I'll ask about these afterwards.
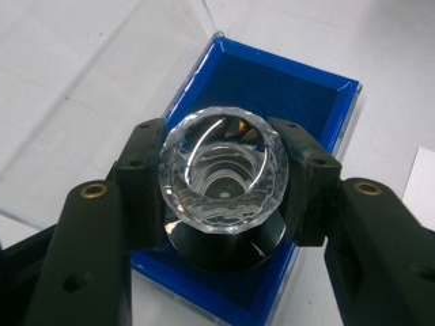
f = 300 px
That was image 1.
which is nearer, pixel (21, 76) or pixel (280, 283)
Pixel (280, 283) sits closer.

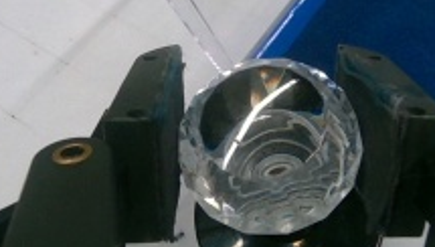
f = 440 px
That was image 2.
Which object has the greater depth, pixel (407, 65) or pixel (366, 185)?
Farther: pixel (407, 65)

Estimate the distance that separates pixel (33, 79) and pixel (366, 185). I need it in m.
Straight line: 0.144 meters.

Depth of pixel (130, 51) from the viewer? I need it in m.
The depth is 0.185 meters.

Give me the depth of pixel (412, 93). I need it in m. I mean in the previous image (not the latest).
The depth is 0.172 meters.

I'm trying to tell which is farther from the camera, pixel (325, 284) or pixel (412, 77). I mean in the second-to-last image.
Pixel (412, 77) is the farther one.

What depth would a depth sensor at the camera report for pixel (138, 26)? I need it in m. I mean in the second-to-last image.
That's 0.199 meters.

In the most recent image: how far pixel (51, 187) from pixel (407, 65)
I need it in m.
Roughly 0.120 meters.

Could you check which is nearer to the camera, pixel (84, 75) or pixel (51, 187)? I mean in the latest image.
Going with pixel (51, 187).

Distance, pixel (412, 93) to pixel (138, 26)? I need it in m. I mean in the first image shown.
Roughly 0.175 meters.

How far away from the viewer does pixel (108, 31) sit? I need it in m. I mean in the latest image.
Somewhere near 0.192 meters.

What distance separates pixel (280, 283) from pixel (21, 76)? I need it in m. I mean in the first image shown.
They're about 0.199 meters apart.

